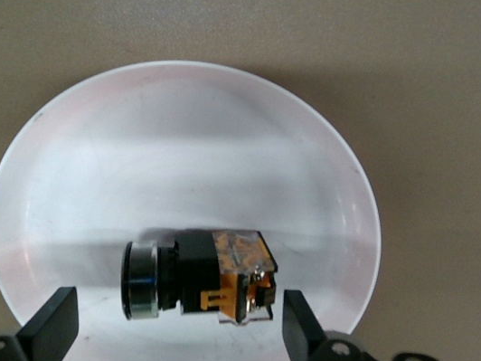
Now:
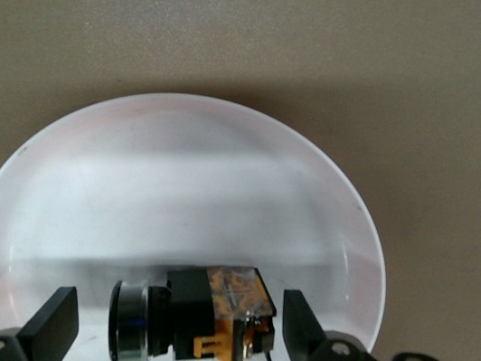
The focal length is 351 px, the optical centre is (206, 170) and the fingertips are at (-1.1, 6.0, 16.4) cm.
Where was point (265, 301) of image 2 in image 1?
[267, 259]
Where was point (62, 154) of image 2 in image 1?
[74, 122]
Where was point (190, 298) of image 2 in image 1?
[196, 256]
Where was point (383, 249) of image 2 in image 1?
[380, 214]
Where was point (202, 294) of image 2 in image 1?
[208, 253]
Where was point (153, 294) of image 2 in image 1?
[162, 254]
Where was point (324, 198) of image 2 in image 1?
[325, 165]
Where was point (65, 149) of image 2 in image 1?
[77, 117]
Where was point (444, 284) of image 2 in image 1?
[436, 247]
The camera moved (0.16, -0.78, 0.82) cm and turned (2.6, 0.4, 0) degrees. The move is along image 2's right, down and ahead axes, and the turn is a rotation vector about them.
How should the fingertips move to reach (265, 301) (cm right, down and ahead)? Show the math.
Same point in image 1: (267, 259)
Lens distortion: small
Without the rotation = (267, 259) rotated by (-2.6, -0.4, 0) degrees = (265, 276)
Shift in y = 276 - 301 = -25 px
Pixels from centre = 276 - 170 = 106 px
Depth = (focal length * move down - pixels from centre * move ahead) / shift = (351 * (-0.78) - 106 * 0.82) / (-25) = (-273.78 - 86.92) / (-25) = -360.7 / (-25) = 14.4 cm
Right of the camera = (x - centre x) * depth / focal length = (265 - 206) * 14.4 / 351 = 2.4 cm
Down from the camera = (y - centre y) * depth / focal length = (301 - 170) * 14.4 / 351 = 5.4 cm
From the fingertips = (right, down, depth) - fingertips = (2.4, 5.4, 14.4) - (-1.1, 6.0, 16.4) = (3.5, -0.6, -2.0) cm
Would the fingertips close on that exact spot? maybe
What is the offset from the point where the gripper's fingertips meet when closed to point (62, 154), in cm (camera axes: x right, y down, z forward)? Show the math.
Same point in image 1: (74, 122)
Lens distortion: small
Without the rotation = (74, 122) rotated by (-2.6, -0.4, 0) degrees = (72, 138)
Shift in y = 138 - 154 = -16 px
Pixels from centre = 138 - 170 = -32 px
Depth = (focal length * move down - pixels from centre * move ahead) / shift = (351 * (-0.78) - (-32) * 0.82) / (-16) = (-273.78 - (-26.24)) / (-16) = -247.54 / (-16) = 15.5 cm
Right of the camera = (x - centre x) * depth / focal length = (62 - 206) * 15.5 / 351 = -6.4 cm
Down from the camera = (y - centre y) * depth / focal length = (154 - 170) * 15.5 / 351 = -0.7 cm
From the fingertips = (right, down, depth) - fingertips = (-6.4, -0.7, 15.5) - (-1.1, 6.0, 16.4) = (-5.3, -6.7, -0.9) cm
Would the fingertips close on that exact spot? no
